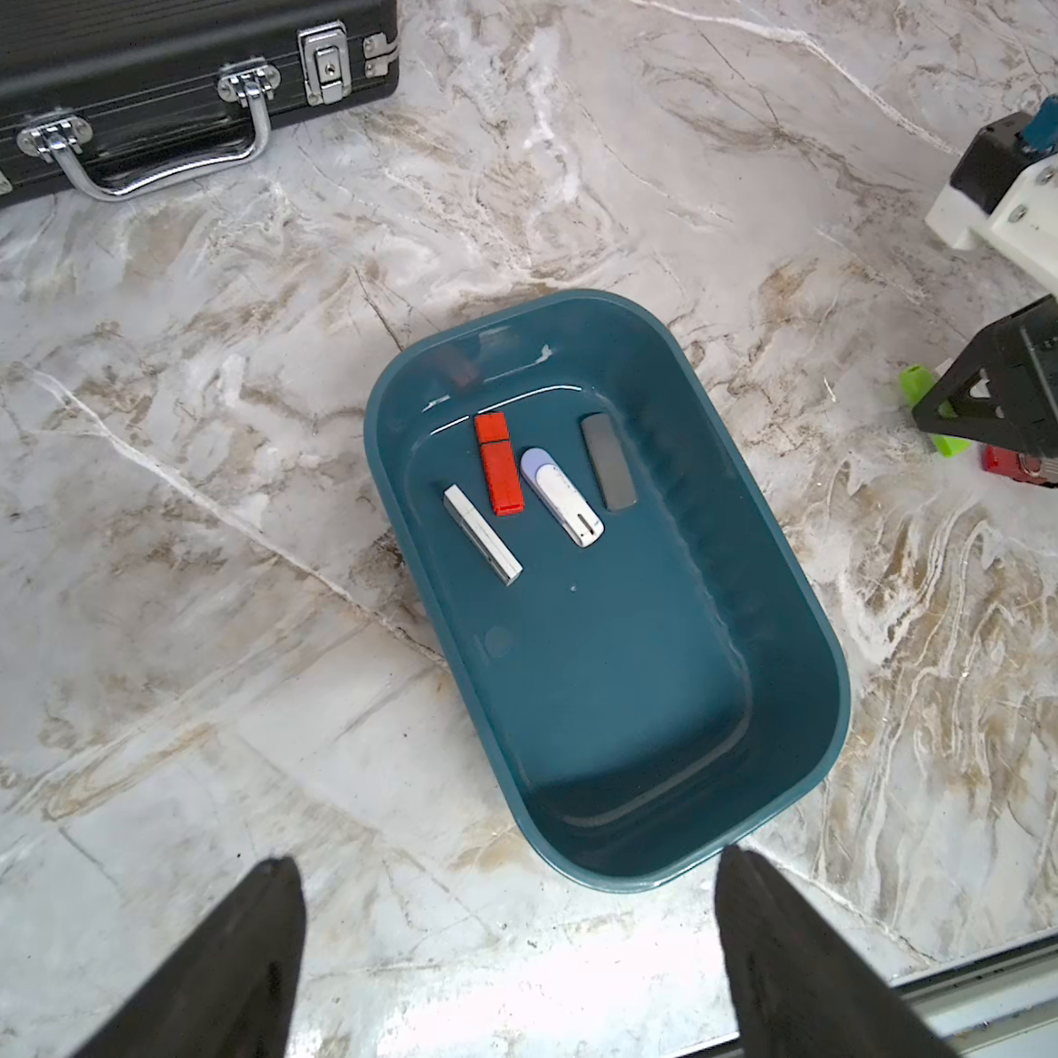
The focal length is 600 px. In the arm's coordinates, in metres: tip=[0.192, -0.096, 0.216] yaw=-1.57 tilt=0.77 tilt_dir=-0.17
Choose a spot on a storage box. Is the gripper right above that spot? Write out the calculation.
Storage box: pixel (636, 694)
Going straight down, the gripper lands at: (445, 779)
Offset right in the picture ≈ 0.097 m
Offset up in the picture ≈ 0.038 m
Picture right, in the arm's axes = (cos(yaw), sin(yaw)) = (cos(-1.57), sin(-1.57)) = (0.001, -1.000)
Picture up, in the arm's axes = (-sin(yaw), cos(yaw)) = (1.000, 0.001)
Move = offset right · picture right + offset up · picture up = 0.097 · (0.001, -1.000) + 0.038 · (1.000, 0.001) = (0.038, -0.097) m
Target = tip + move = (0.192, -0.096) + (0.038, -0.097) = (0.230, -0.193) m
Distance to move = √(0.038² + (-0.097)²) = 0.104 m
Lined up (within 0.02 m)? 0.104 ≥ 0.02, so no
